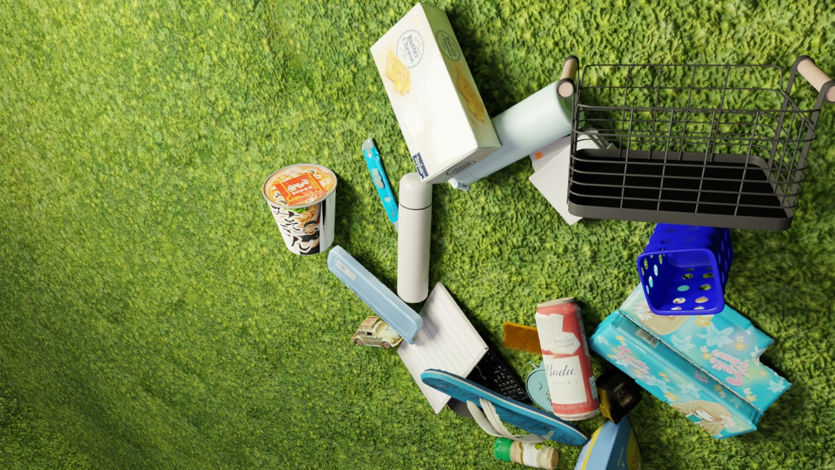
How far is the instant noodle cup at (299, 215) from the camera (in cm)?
103.1
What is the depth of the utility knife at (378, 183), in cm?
97.5
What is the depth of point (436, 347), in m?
1.042
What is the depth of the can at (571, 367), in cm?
87.3
